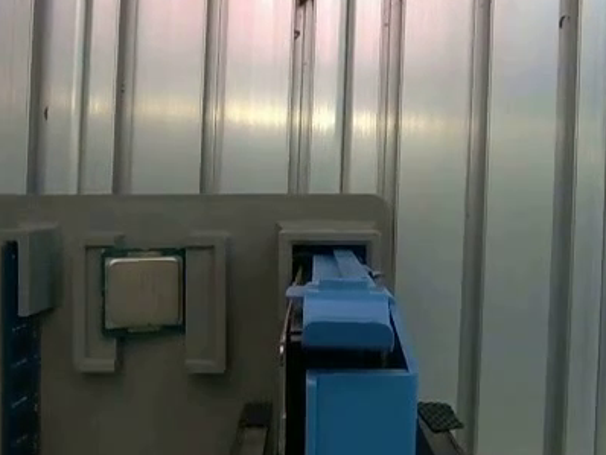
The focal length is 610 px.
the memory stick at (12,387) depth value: 9.8 in
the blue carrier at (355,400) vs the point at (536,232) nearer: The blue carrier at (355,400)
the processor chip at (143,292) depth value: 10.1 in
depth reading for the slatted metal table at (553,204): 10.7 in
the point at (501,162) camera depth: 10.7 in
